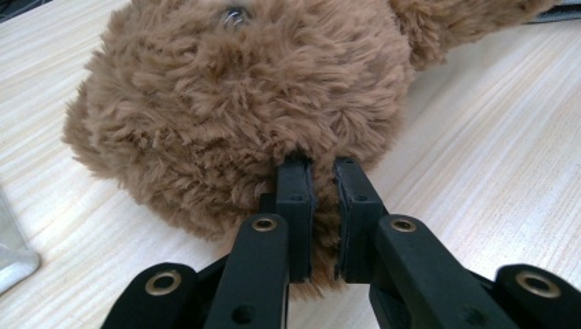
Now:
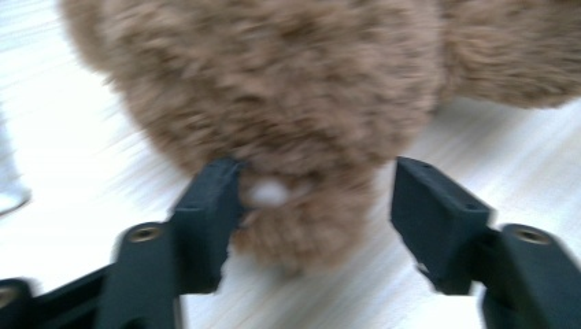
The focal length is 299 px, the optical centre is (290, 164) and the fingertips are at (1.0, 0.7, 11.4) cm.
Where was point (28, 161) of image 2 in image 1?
[32, 224]
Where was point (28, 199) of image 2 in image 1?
[42, 262]
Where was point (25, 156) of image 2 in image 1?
[28, 220]
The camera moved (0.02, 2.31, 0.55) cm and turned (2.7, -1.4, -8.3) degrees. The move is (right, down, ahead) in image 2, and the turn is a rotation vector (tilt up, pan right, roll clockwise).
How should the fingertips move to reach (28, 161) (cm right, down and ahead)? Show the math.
Match in image 1: (32, 224)
Lens distortion: small
Corrected for the turn = (32, 224) rotated by (-2.7, 1.4, 8.3) degrees = (36, 200)
Parallax in y = 200 - 161 = 39 px
Pixels from centre = 200 - 164 = 36 px
Depth = (focal length * move down - pixels from centre * move ahead) / parallax = (299 * 2.31 - 36 * 0.55) / 39 = (690.69 - 19.8) / 39 = 670.89 / 39 = 17.2 cm
Right of the camera ≈ -15.3 cm
Down from the camera ≈ -0.2 cm
Offset = (right, down, depth) - fingertips = (-15.3, -0.2, 17.2) - (1.0, 0.7, 11.4) = (-16.3, -0.9, 5.8) cm
Would the fingertips close on that exact spot? no
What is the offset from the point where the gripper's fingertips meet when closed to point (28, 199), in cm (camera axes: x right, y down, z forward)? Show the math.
Match in image 1: (42, 262)
Lens distortion: small
Corrected for the turn = (42, 262) rotated by (-2.7, 1.4, 8.3) degrees = (38, 239)
Parallax in y = 239 - 199 = 40 px
Pixels from centre = 239 - 164 = 75 px
Depth = (focal length * move down - pixels from centre * move ahead) / parallax = (299 * 2.31 - 75 * 0.55) / 40 = (690.69 - 41.25) / 40 = 649.44 / 40 = 16.2 cm
Right of the camera ≈ -14.4 cm
Down from the camera ≈ 1.9 cm
Offset = (right, down, depth) - fingertips = (-14.4, 1.9, 16.2) - (1.0, 0.7, 11.4) = (-15.4, 1.2, 4.8) cm
Would the fingertips close on that exact spot? no
